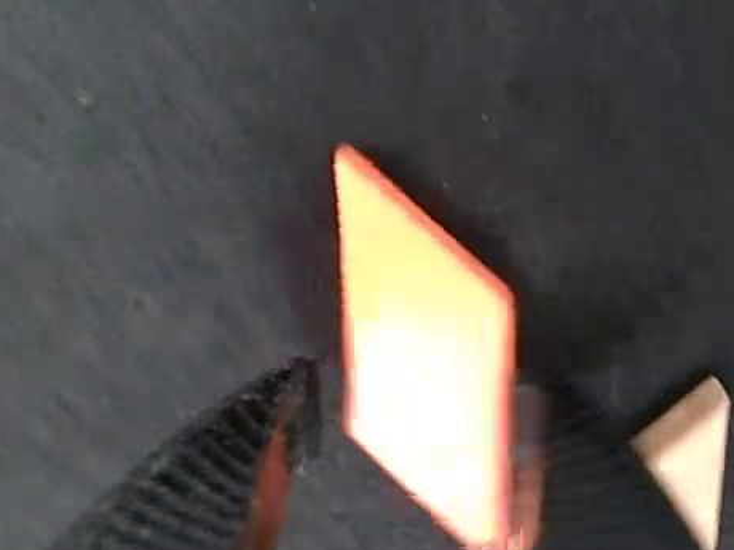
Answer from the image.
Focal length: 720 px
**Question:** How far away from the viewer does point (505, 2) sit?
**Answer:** Roughly 104 mm

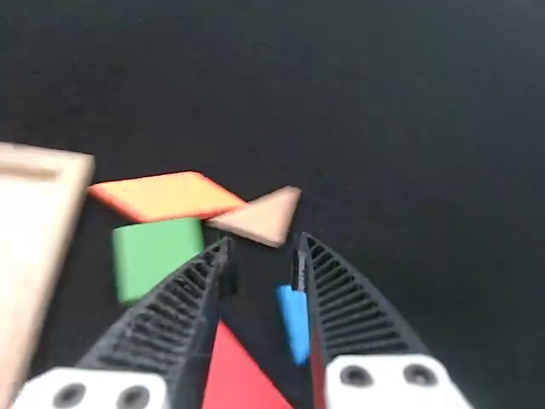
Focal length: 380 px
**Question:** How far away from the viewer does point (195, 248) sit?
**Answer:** Roughly 177 mm

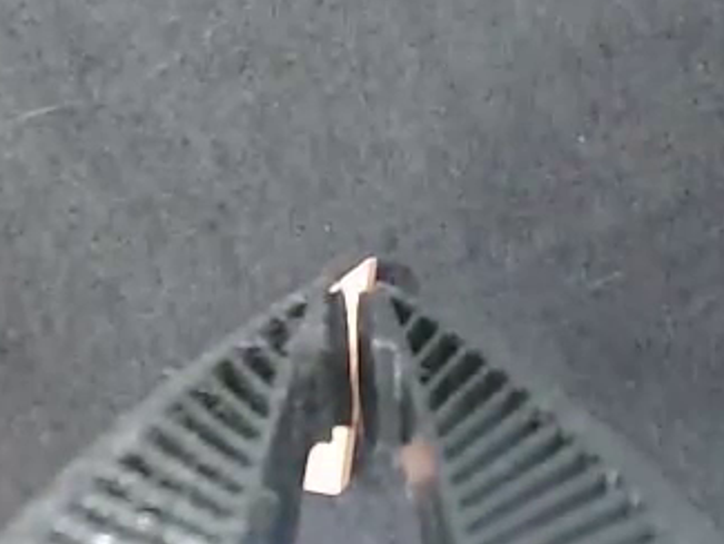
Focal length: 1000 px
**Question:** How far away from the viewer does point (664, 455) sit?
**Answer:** Roughly 147 mm

